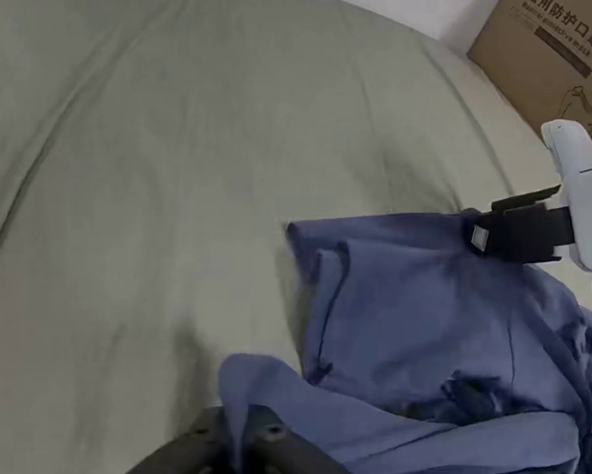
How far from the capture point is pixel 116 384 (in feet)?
0.47

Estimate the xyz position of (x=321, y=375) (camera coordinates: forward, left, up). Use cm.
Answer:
(18.5, -1.5, -7.3)

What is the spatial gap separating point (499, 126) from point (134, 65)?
0.61 meters

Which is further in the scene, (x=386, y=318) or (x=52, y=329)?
(x=386, y=318)

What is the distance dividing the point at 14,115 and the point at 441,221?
35.9 cm

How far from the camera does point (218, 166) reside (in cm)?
25.5

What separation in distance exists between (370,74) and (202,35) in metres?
0.24

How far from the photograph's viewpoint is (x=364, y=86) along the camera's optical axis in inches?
17.65

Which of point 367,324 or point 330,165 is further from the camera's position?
point 330,165

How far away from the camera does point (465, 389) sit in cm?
20.3

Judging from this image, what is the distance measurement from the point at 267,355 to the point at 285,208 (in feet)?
0.35

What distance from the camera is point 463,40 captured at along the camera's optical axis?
0.97 meters

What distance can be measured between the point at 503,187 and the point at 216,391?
1.414 feet

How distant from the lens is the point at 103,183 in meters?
0.21

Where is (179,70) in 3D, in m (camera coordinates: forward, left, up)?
(0.324, 0.108, 0.165)

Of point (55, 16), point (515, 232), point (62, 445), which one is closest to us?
point (62, 445)

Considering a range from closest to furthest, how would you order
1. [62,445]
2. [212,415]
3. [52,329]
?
[212,415] < [62,445] < [52,329]

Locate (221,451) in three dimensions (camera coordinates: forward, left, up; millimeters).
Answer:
(80, 17, -54)

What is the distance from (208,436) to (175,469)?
0.02m

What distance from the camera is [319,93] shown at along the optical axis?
1.272 ft

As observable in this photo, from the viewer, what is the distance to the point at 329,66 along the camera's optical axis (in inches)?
17.76

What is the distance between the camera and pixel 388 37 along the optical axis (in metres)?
0.69
